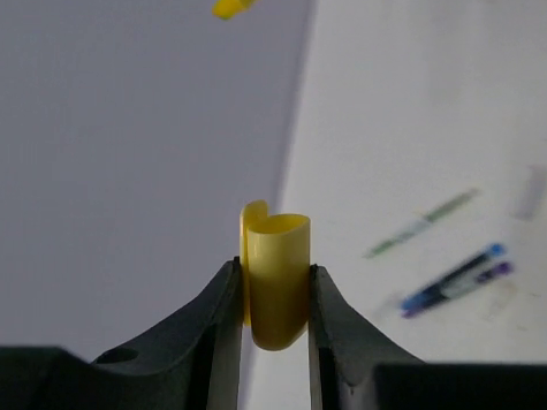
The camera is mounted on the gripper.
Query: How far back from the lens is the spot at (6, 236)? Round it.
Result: 53 centimetres
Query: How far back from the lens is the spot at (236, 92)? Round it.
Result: 70 centimetres
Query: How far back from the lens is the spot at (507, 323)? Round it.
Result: 33 centimetres
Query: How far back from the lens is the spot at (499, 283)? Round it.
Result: 34 centimetres
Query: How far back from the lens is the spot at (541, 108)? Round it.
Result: 34 centimetres
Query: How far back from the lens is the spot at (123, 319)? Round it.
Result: 59 centimetres
